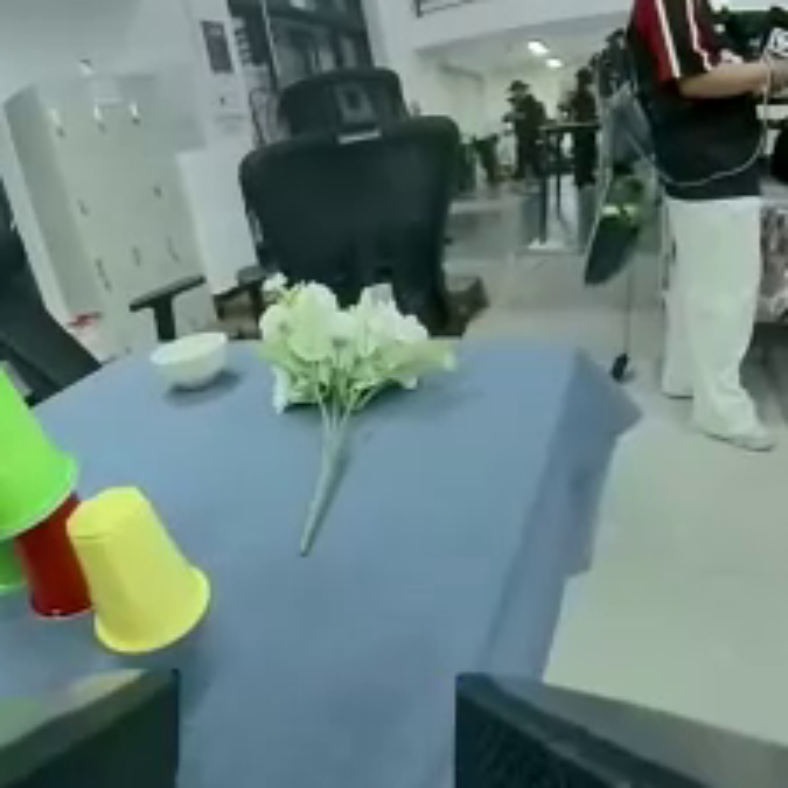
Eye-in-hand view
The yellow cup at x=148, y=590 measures 0.053 m across.
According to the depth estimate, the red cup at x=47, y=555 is 0.313 m from the camera.
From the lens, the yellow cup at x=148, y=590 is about 0.282 m away.
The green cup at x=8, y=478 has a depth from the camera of 0.233 m.
